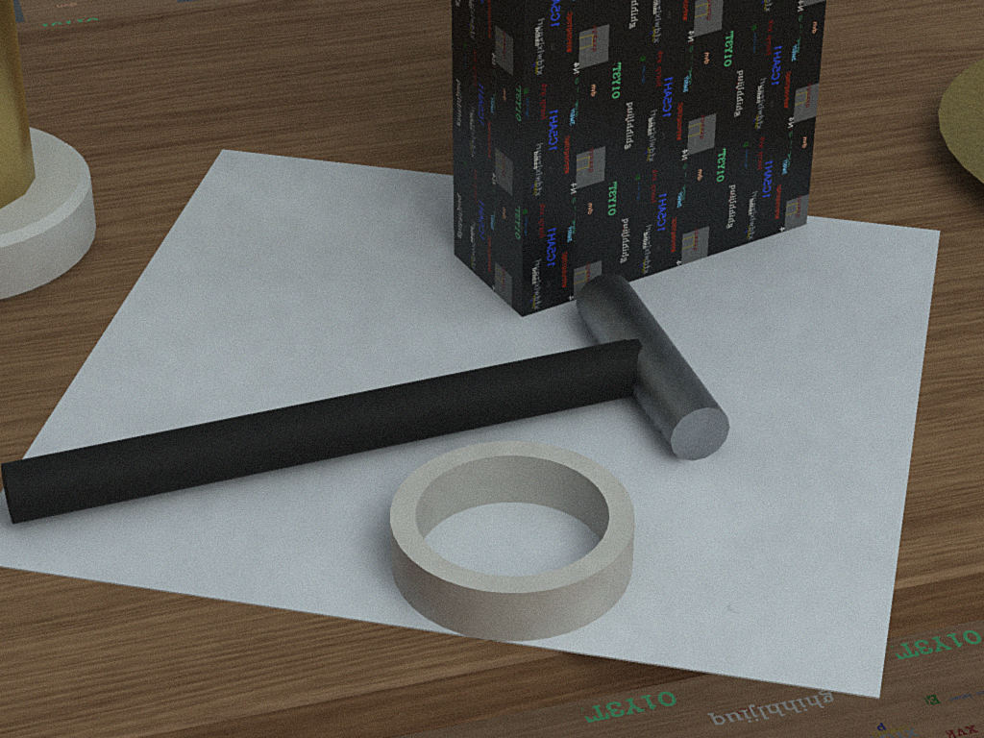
(1) Give the depth of the spot at (786,54) relative to the camera. Report lengths in mm.
Solution: 1078 millimetres.
(2) Report the depth value at the hammer located at (394,416). Report lengths in mm.
Solution: 978 millimetres.
(3) Between the spot at (197,597) and the spot at (751,92), which is further from where the shot was taken?
Solution: The spot at (751,92).
(4) how far away is the spot at (197,597) from the hammer located at (394,416)
Report lengths in mm.
Solution: 119 millimetres.
